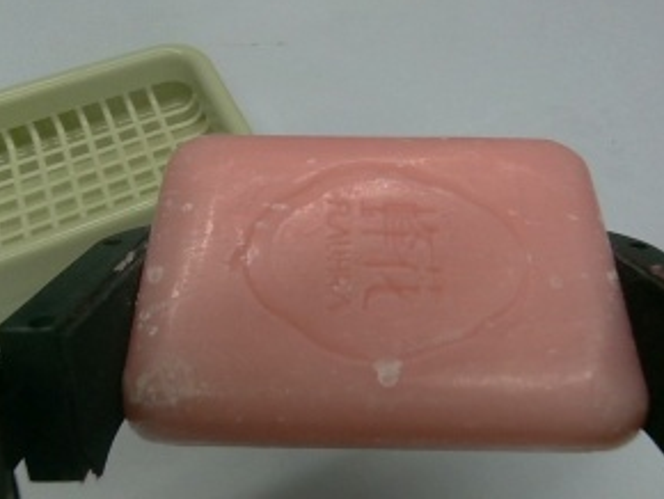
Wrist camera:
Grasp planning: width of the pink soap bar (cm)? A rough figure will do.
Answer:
5 cm.
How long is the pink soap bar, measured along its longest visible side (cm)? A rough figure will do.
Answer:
7 cm.
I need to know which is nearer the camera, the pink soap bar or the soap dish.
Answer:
The pink soap bar.
